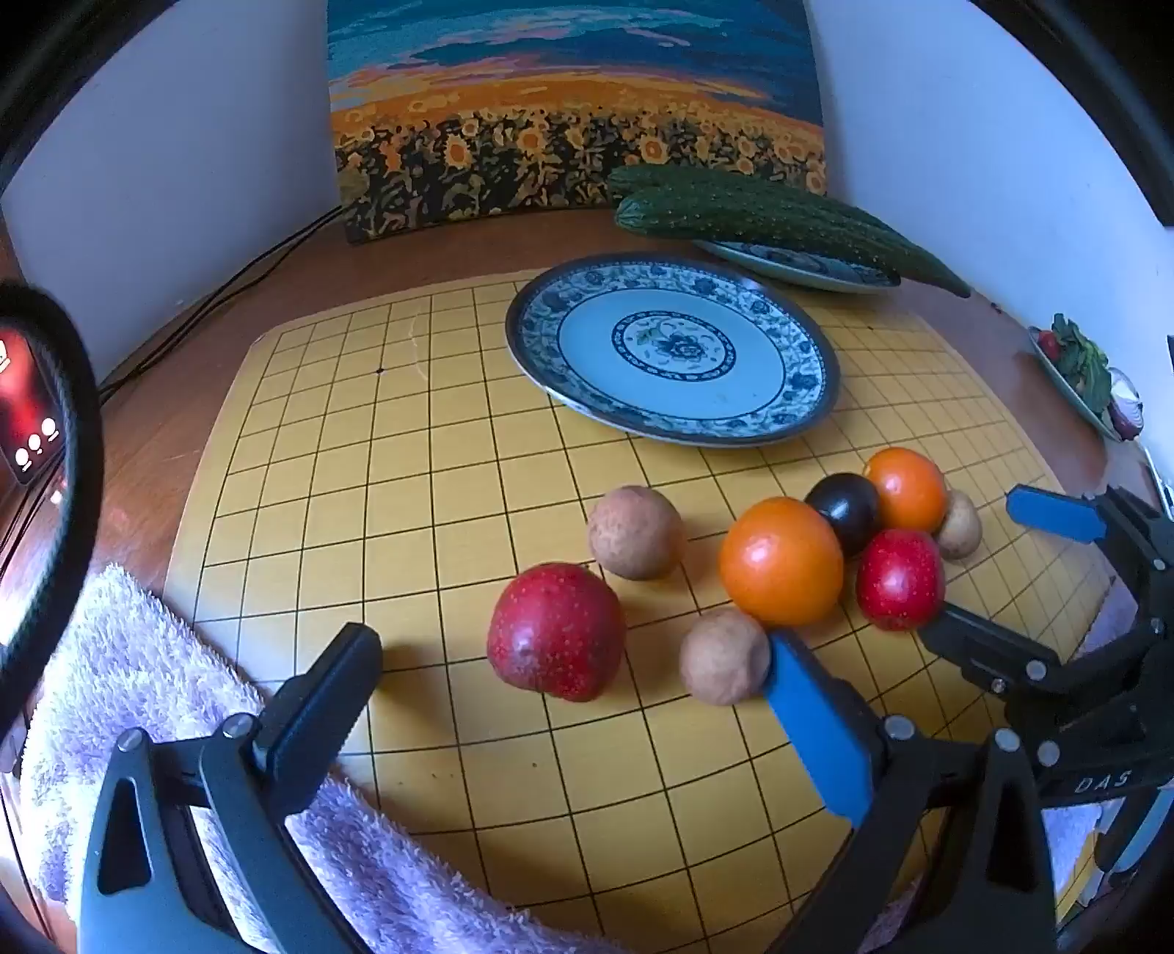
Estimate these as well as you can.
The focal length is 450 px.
[request] Which direction would be a mistaken instruction for sliding from the dark plum over to the large red apple at (555, 641) in this image, right or left?
[reply] Right
[request] An arrow in the image starts at the dark plum and ends at the large red apple at (555, 641). Ignoring vertical movement, which way does it point, left or right?
[reply] Left
